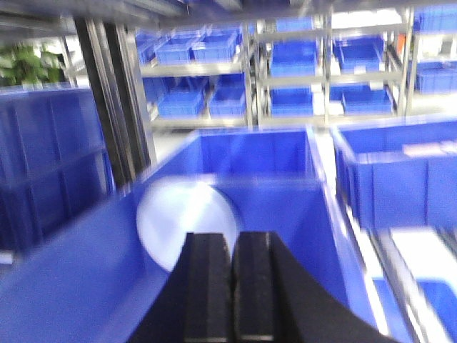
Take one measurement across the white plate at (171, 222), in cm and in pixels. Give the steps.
True span ≈ 16.8 cm
Endpoints: (137, 232), (232, 206)
Apparent span = sqrt((232 - 137)^2 + (232 - 206)^2) = 98 px
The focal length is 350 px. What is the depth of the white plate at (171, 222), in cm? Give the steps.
Depth = focal length * true span / apparent span = 350 * 16.8 / 98 = 60.0 cm
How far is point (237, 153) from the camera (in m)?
1.032
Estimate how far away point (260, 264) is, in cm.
9.6
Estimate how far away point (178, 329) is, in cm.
7.1
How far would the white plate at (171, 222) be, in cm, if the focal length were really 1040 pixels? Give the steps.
Depth = focal length * true span / apparent span = 1040 * 16.8 / 98 = 178.3 cm
